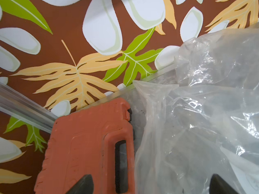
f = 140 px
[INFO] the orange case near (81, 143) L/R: left
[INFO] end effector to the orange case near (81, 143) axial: 15.3 cm
